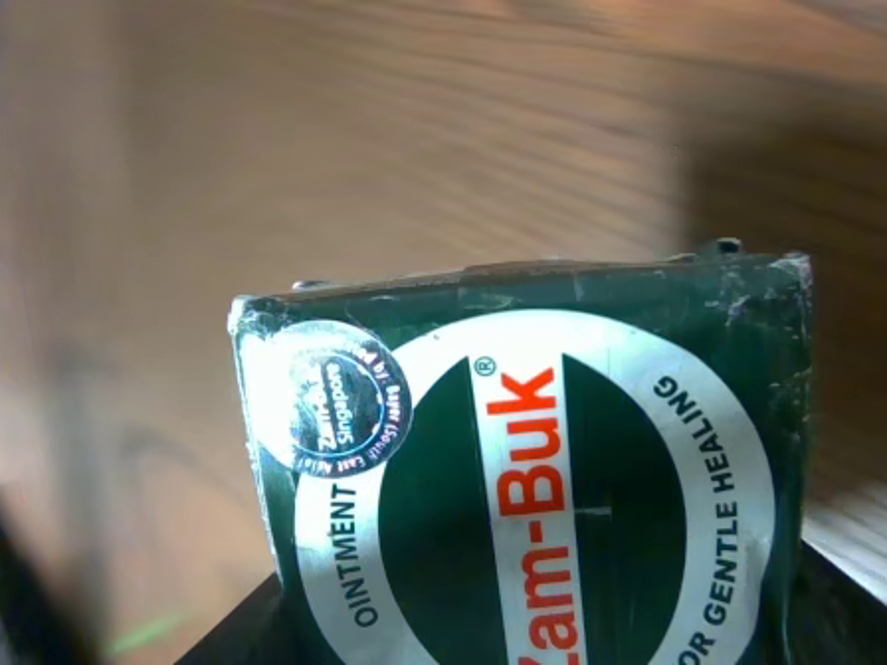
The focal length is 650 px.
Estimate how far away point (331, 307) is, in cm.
6.5
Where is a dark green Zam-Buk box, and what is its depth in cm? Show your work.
Pixel: (529, 422)
Edge pixels: (259, 491), (801, 481)
Apparent size = √((801 - 259)² + (491 - 481)²) = 542 px
Real size ≈ 5.8 cm
Depth = focal length × real size / apparent size = 650 × 5.8 / 542 = 7.0 cm
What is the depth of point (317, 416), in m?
0.067
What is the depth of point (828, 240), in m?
0.108
